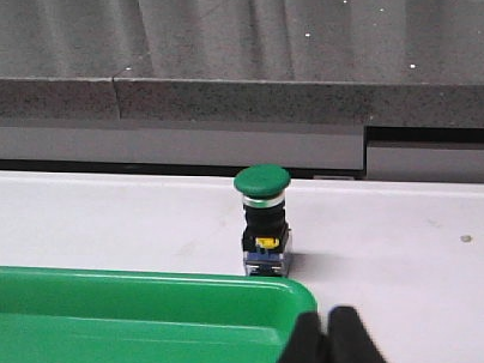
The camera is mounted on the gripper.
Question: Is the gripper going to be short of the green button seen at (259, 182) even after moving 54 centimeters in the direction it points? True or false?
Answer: False

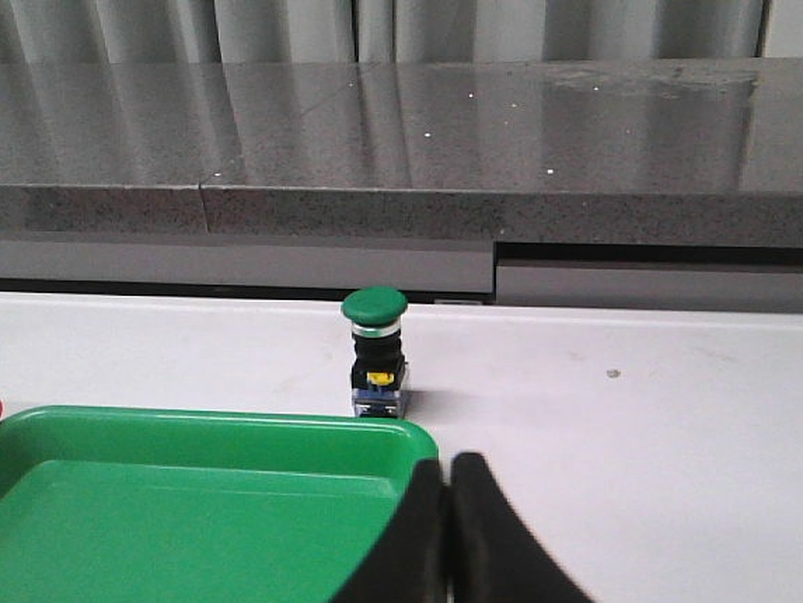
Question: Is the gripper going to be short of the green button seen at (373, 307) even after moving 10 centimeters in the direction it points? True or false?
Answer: True

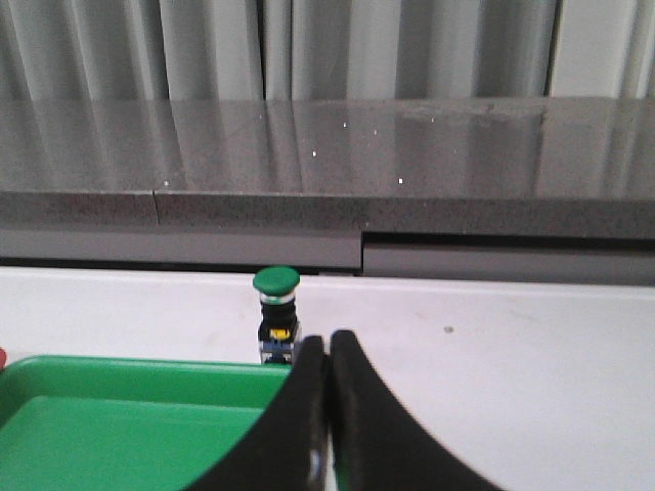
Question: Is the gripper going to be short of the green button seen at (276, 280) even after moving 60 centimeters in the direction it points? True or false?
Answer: False

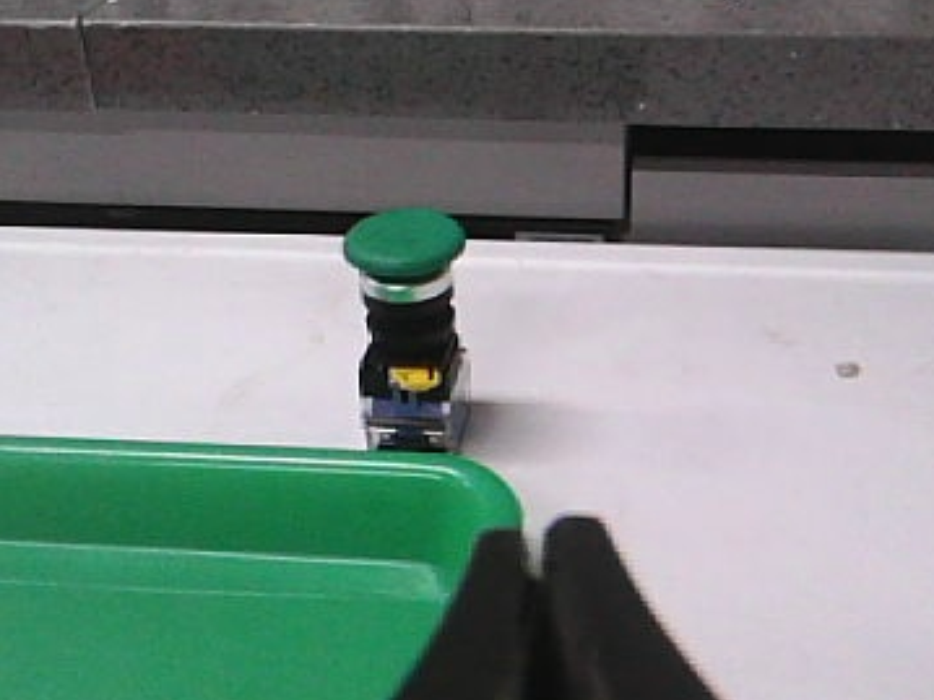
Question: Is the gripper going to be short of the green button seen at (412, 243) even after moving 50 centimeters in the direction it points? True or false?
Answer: False

